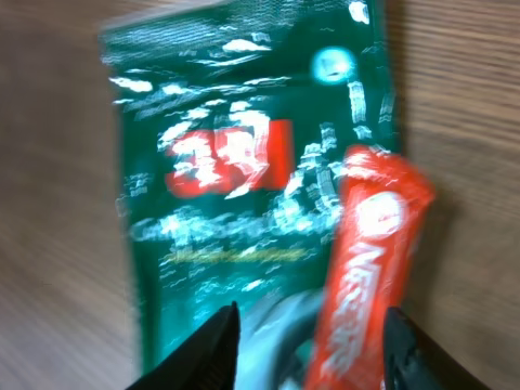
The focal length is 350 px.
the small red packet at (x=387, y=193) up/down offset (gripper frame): Up: 2 cm
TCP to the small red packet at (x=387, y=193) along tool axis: 4 cm
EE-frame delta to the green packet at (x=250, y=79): Left: 3 cm, up: 5 cm and forward: 9 cm
